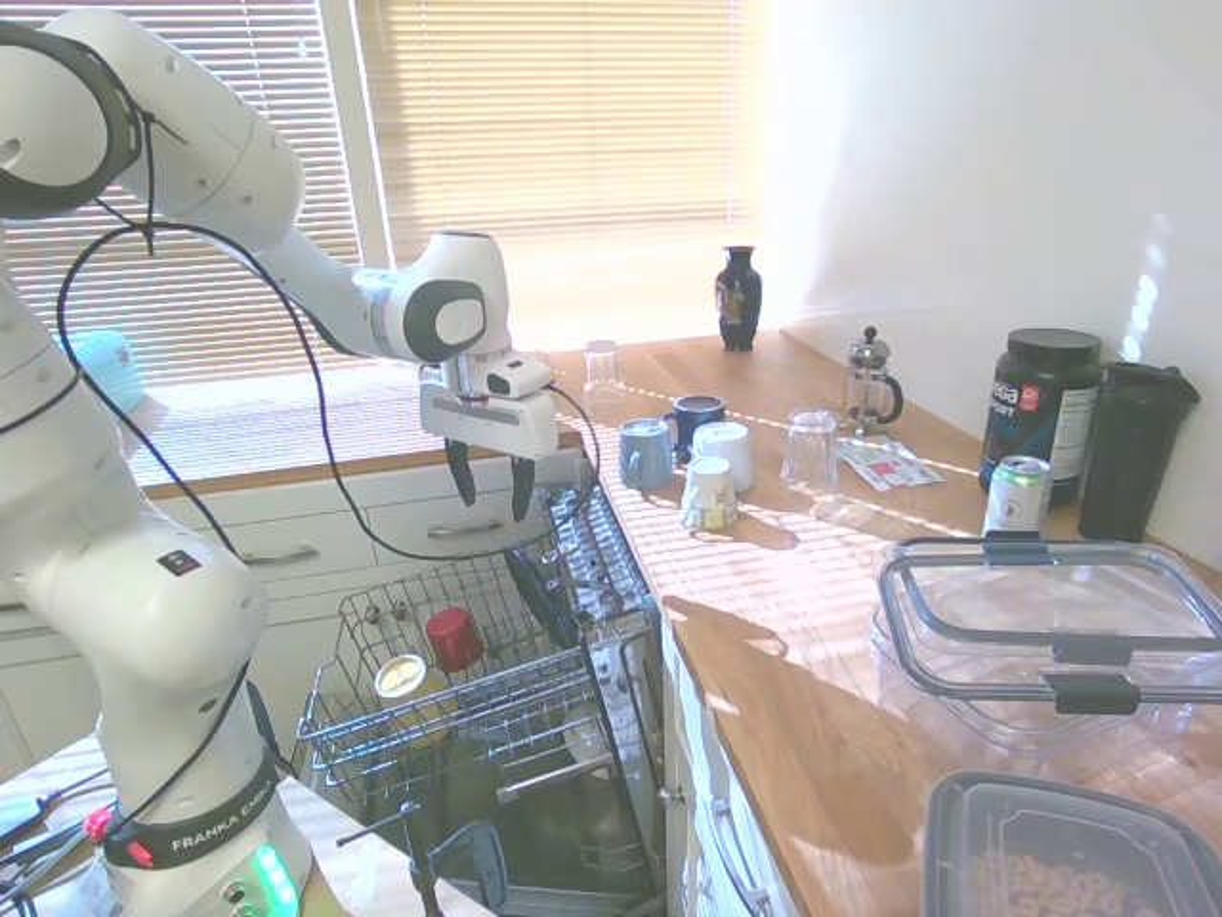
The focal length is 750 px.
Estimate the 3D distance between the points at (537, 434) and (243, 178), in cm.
40.1
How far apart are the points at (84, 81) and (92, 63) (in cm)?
1.7
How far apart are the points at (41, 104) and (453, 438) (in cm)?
59.4
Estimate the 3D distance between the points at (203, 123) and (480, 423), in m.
0.449
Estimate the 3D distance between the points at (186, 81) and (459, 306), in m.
0.312
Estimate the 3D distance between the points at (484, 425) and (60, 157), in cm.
53.4
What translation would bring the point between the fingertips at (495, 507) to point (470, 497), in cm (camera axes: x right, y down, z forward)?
-3.5, -1.2, 1.6
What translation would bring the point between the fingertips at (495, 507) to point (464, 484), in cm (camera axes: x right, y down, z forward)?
-4.0, -3.0, 0.2
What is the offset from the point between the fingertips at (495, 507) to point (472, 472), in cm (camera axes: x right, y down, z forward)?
-3.2, -4.5, 1.0
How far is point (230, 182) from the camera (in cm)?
54.9
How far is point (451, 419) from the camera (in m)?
0.934
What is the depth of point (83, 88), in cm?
41.2
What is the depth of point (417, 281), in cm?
75.8
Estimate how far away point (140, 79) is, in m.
0.488
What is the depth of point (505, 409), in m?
0.878
